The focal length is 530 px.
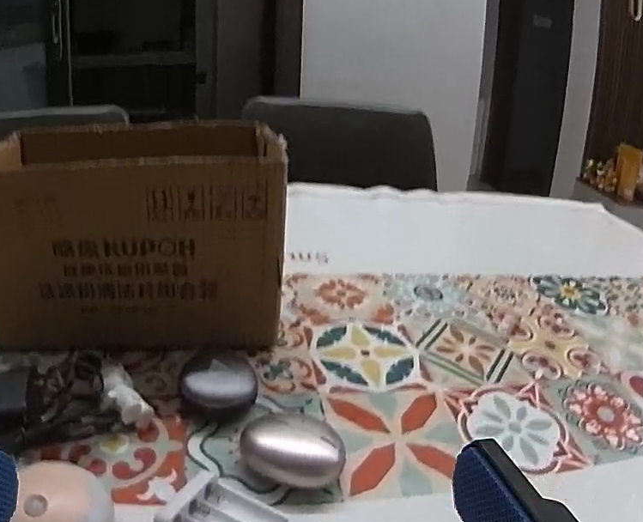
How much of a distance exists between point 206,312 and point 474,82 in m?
1.50

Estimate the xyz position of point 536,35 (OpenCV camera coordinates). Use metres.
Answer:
(1.411, -1.426, 2.972)

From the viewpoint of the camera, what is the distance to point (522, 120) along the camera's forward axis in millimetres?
3278

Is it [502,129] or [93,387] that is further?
[502,129]

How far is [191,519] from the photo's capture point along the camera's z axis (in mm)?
241

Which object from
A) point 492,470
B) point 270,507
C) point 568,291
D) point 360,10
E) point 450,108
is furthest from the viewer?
point 450,108

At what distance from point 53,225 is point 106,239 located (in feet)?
0.12

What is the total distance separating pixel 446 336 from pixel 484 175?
3.49 m

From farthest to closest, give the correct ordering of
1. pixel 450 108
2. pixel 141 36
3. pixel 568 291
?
1. pixel 141 36
2. pixel 450 108
3. pixel 568 291

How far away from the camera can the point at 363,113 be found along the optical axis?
96.7cm

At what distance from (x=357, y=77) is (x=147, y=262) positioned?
1331 mm

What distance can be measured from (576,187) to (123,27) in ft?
7.84

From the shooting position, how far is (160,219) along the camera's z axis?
0.33m

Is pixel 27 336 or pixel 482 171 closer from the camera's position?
pixel 27 336

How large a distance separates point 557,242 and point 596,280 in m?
0.11

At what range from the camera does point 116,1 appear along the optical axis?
198.1 cm

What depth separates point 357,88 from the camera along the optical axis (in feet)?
5.06

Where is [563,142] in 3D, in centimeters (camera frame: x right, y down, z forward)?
(142.3, -69.2, 280.2)

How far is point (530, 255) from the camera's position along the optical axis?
63.8cm

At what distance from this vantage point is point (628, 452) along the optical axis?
32.3 centimetres

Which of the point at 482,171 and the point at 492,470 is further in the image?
the point at 482,171

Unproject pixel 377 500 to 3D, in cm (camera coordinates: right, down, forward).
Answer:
(3.5, 13.5, 27.9)

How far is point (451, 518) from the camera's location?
27.0cm
